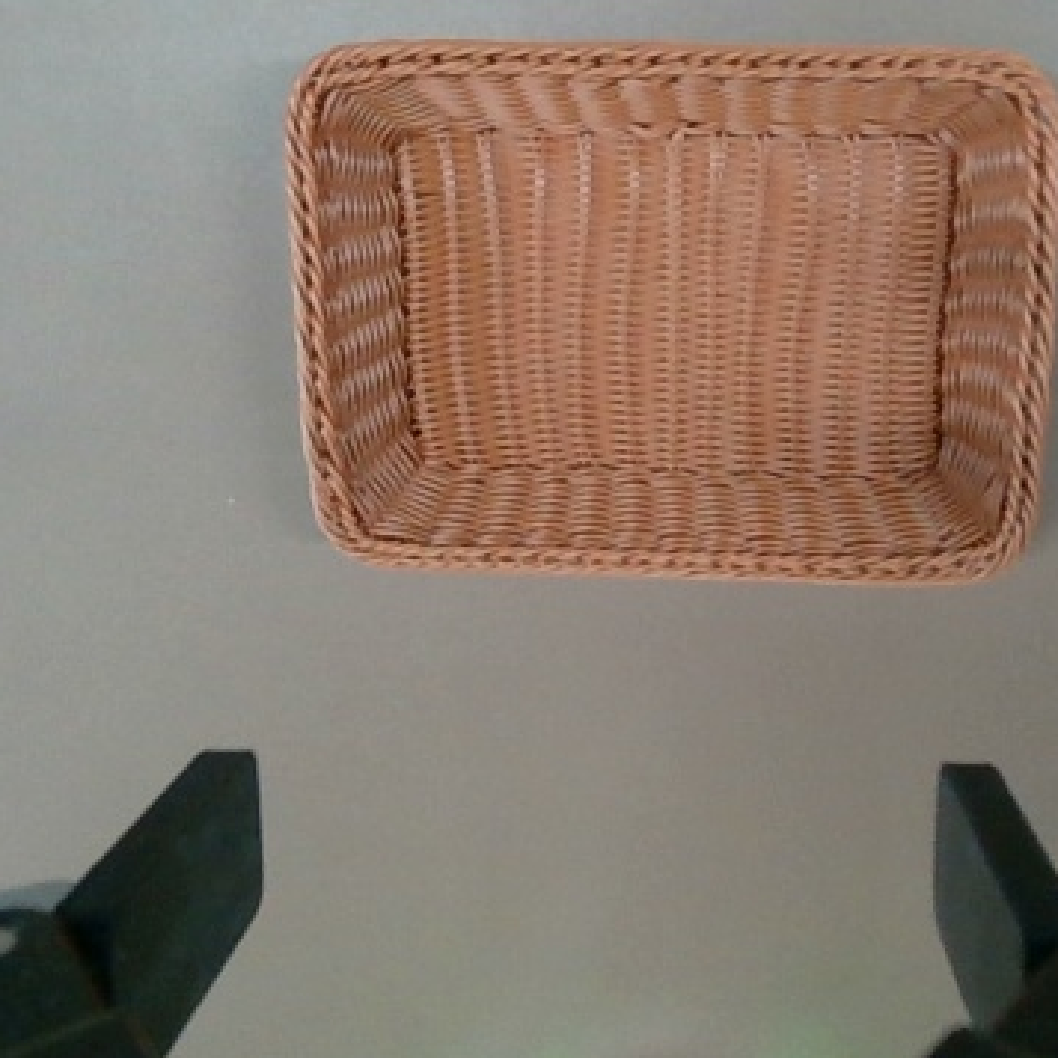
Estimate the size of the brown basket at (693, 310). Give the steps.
Actual size ≈ 34.5 cm
Edges: (297, 303), (1052, 318)
Apparent size = √((1052 - 297)² + (318 - 303)²) = 755 px
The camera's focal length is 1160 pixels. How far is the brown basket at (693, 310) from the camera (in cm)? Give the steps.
Depth = focal length · actual size / apparent size = 1160 · 34.5 / 755 = 53.0 cm
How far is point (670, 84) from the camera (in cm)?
52.0
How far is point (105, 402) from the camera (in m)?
0.608
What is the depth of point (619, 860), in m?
0.656
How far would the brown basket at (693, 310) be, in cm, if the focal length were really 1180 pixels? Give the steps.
Depth = focal length · actual size / apparent size = 1180 · 34.5 / 755 = 53.9 cm
